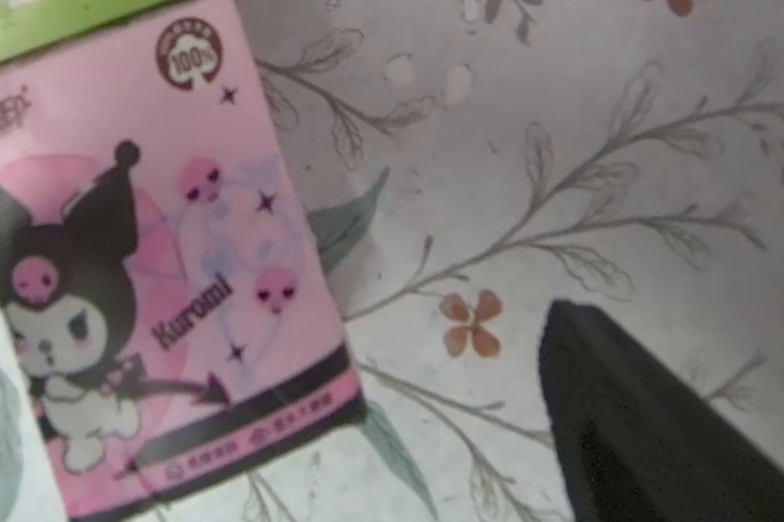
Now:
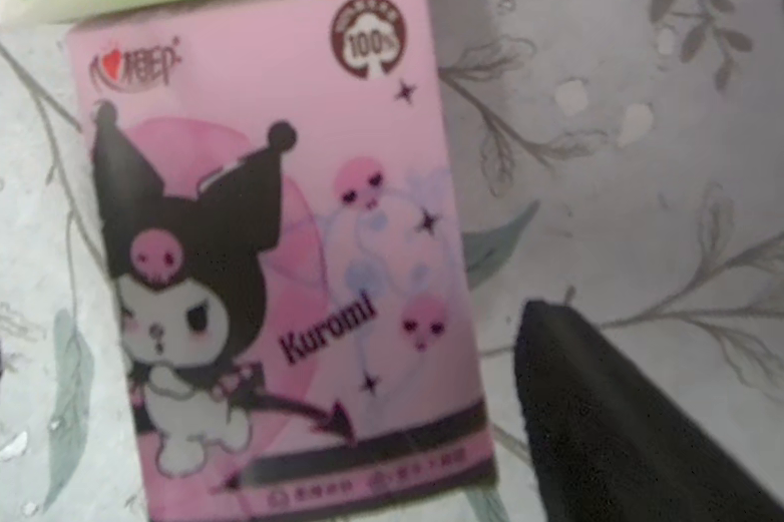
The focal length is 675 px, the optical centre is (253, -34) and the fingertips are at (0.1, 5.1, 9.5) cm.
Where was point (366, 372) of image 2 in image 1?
[232, 343]
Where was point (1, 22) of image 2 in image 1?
out of view
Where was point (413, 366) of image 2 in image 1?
[273, 329]
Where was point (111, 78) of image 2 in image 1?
out of view
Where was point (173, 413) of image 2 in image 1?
[71, 416]
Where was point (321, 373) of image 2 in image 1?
[193, 352]
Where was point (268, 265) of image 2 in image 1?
[132, 267]
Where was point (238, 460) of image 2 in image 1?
[133, 445]
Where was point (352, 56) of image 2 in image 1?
[177, 73]
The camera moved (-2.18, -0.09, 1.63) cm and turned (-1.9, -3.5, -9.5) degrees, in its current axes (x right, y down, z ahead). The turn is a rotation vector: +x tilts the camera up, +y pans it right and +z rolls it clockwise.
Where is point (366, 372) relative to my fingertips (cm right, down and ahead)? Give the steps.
Same point in image 1: (232, 343)
Lens distortion: small
Without the rotation = (232, 343) rotated by (1.9, 3.5, 9.5) degrees = (214, 308)
Disparity in x = 214 - 366 = -152 px
Pixels from centre = 214 - 253 = -39 px
Depth = (focal length × move right - pixels from centre × move ahead) / disparity = (675 × (-2.18) - (-39) × 1.63) / (-152) = (-1471.5 - (-63.57)) / (-152) = -1407.93 / (-152) = 9.3 cm
Right of the camera ≈ 1.6 cm
Down from the camera ≈ 5.2 cm
From the fingertips = (right, down, depth) - fingertips = (1.6, 5.2, 9.3) - (0.1, 5.1, 9.5) = (1.5, 0.1, -0.2) cm
Is that point where the fingertips would close? yes
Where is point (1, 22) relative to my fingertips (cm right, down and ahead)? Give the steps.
Same point in image 1: out of view, so can't triangulate
Depth by eye ≈ 9.6 cm
Right of the camera = (x - centre x) × depth / focal length = (1 - 253) × 9.6 / 675 = -3.6 cm
Down from the camera = (y - centre y) × depth / focal length = (22 - (-34)) × 9.6 / 675 = 0.8 cm
From the fingertips = (right, down, depth) - fingertips = (-3.6, 0.8, 9.6) - (0.1, 5.1, 9.5) = (-3.7, -4.3, 0.1) cm
Is that point where the fingertips would close? no
